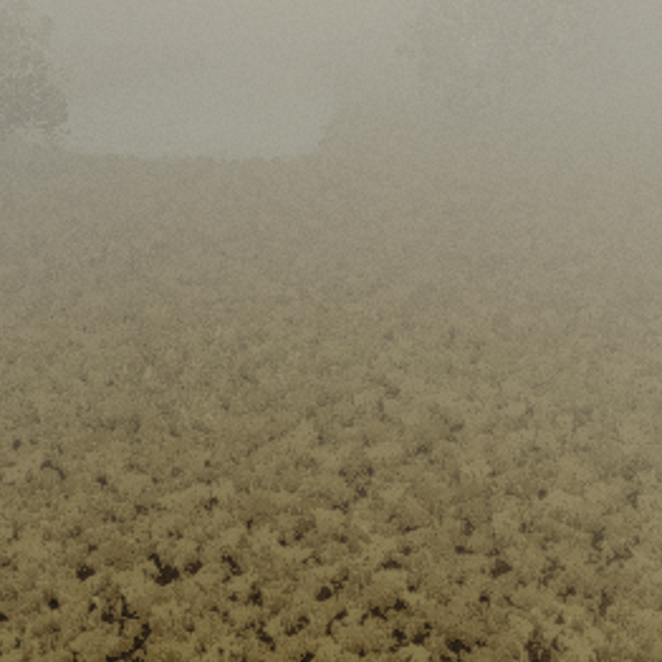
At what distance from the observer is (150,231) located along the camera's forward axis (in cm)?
3022

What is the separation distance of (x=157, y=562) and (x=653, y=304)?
16.3 metres

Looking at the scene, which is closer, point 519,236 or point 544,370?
point 544,370

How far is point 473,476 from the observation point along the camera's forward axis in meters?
15.9

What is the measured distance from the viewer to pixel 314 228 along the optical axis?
95.9ft

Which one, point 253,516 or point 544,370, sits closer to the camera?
point 253,516

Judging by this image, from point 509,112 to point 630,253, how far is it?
23311mm

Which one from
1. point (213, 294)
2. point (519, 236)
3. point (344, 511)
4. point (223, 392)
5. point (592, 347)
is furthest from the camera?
point (519, 236)

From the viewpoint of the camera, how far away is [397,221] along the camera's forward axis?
29.9m

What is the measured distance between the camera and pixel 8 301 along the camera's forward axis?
80.5 feet

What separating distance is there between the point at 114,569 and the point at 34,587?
1.44 metres

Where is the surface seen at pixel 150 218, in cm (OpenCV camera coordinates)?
(-663, -399, 3056)

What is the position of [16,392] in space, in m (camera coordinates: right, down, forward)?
(-7.39, 1.53, 19.13)

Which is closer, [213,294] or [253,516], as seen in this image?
[253,516]

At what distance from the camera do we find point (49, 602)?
13.2m

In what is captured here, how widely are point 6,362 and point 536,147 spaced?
2838cm

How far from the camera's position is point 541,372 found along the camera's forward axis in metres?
19.6

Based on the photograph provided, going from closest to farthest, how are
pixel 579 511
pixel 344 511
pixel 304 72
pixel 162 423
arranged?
pixel 579 511, pixel 344 511, pixel 162 423, pixel 304 72

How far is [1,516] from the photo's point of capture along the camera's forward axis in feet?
48.5

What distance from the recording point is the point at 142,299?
23908mm

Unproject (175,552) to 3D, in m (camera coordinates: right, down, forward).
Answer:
(-2.70, 3.89, 13.81)
